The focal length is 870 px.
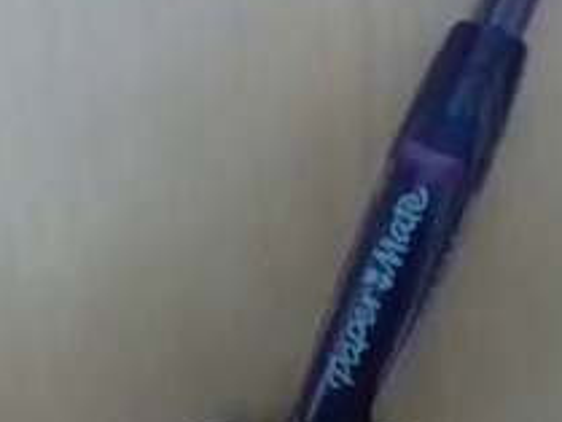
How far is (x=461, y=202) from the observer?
3.81 inches

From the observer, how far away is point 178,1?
101 mm

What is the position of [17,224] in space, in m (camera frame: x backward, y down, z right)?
(-0.101, 0.002, -0.031)

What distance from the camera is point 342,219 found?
103 millimetres

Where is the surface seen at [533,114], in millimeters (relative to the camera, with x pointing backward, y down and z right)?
(-103, -11, 28)

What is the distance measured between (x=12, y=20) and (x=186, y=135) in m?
0.024

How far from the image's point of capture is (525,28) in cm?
10.1

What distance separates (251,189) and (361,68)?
0.060 ft

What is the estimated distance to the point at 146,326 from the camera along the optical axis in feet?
0.334

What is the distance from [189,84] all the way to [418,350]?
0.041 metres

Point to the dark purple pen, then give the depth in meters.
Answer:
[393,318], 0.096 meters

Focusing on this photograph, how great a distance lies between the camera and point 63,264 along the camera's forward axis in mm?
101

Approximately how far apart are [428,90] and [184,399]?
4.5cm

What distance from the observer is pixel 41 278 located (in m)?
0.101

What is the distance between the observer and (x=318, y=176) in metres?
0.102
